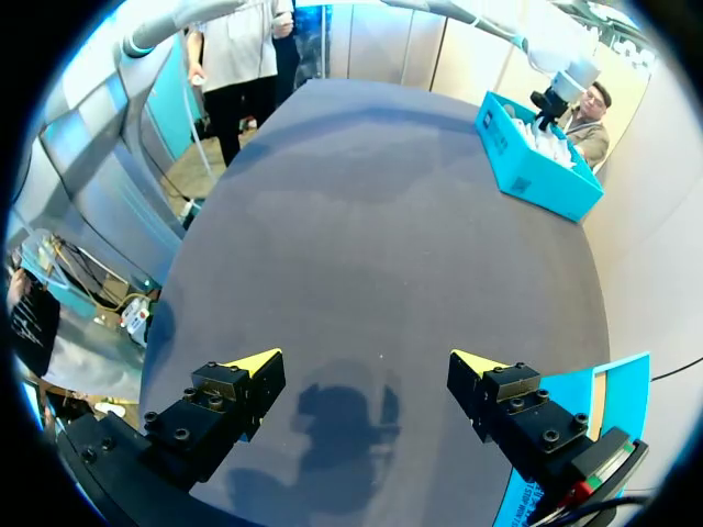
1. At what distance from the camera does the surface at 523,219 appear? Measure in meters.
Looking through the camera, the surface at 523,219 is about 0.427 meters away.
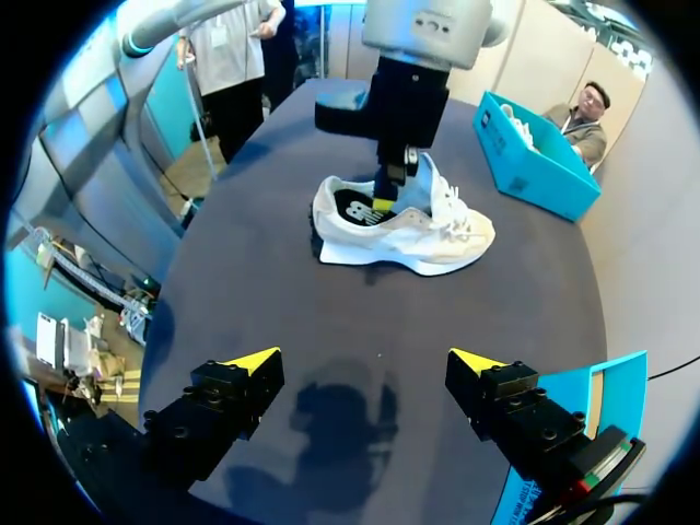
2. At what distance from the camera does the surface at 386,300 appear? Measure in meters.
Looking through the camera, the surface at 386,300 is about 0.327 meters away.
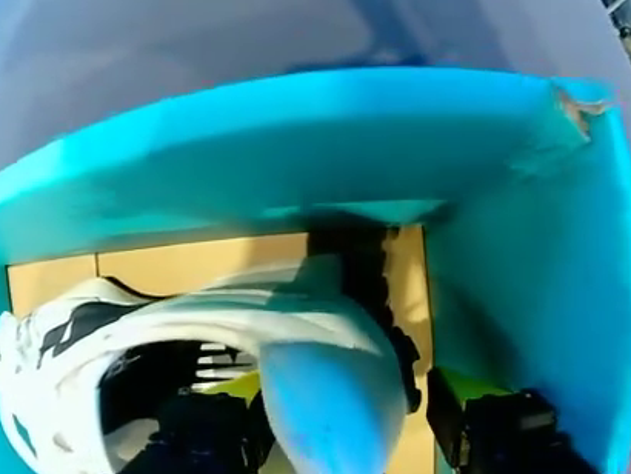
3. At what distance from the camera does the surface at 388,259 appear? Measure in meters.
Looking through the camera, the surface at 388,259 is about 0.170 meters away.
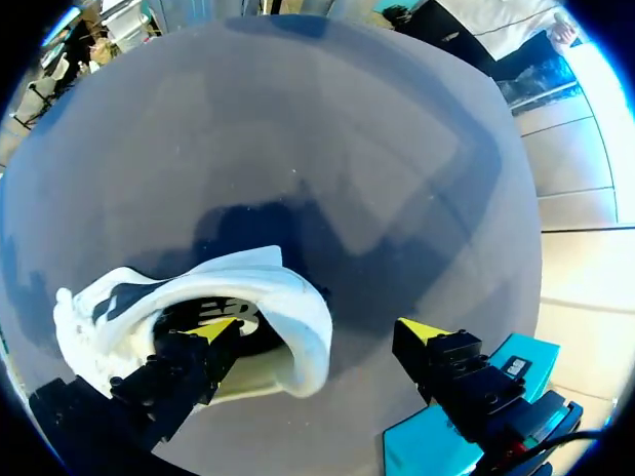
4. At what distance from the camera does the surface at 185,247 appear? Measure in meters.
Looking through the camera, the surface at 185,247 is about 0.166 meters away.
